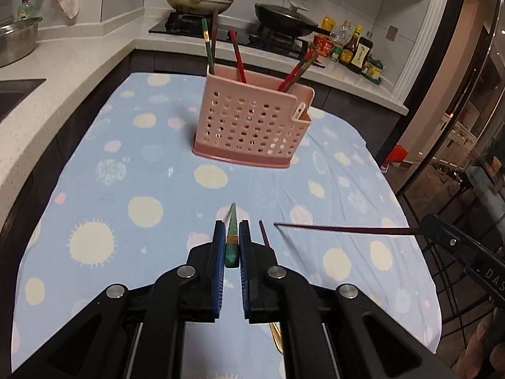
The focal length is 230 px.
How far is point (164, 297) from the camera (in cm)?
6.4
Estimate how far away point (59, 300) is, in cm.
17.0
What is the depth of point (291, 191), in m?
0.384
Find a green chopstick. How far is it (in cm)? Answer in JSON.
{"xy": [205, 25], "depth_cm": 30.1}
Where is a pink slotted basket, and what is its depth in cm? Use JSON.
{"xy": [246, 125], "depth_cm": 35.4}
